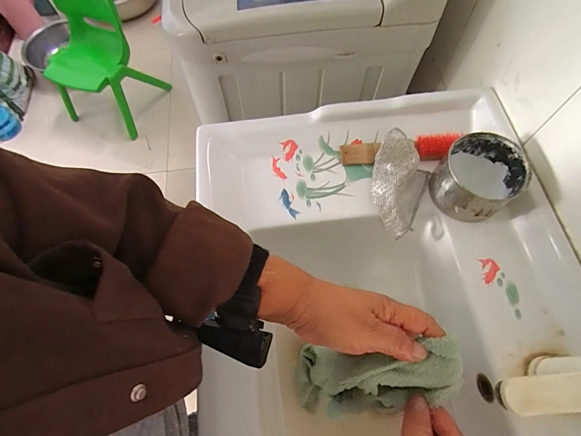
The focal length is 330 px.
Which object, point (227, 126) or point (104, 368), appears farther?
point (227, 126)

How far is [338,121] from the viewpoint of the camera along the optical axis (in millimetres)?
520

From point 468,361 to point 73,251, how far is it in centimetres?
46.9

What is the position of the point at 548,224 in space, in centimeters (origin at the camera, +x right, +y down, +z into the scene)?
(33.0, 0.8, 42.0)

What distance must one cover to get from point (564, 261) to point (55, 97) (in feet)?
7.010

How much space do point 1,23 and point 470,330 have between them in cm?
250.5

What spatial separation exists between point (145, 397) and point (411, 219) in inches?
15.27

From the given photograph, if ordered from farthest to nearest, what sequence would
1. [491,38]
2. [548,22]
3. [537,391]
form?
[491,38], [548,22], [537,391]

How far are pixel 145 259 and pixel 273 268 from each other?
105 mm

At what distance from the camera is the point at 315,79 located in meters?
0.597

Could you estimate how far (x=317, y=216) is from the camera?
0.478 metres

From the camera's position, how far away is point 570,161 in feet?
1.296

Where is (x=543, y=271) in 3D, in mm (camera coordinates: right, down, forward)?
(325, 68, 424)

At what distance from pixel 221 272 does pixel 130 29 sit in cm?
216.1

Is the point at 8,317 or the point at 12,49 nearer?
the point at 8,317

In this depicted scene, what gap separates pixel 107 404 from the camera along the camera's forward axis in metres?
0.191

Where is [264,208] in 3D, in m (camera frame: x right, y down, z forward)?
(-0.039, -0.014, 0.484)

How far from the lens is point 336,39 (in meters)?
0.523

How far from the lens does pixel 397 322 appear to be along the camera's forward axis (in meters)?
0.282

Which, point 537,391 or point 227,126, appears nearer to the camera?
point 537,391

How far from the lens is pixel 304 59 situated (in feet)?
1.804

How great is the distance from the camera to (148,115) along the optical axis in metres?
1.718

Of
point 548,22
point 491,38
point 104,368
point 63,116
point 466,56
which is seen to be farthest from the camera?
point 63,116
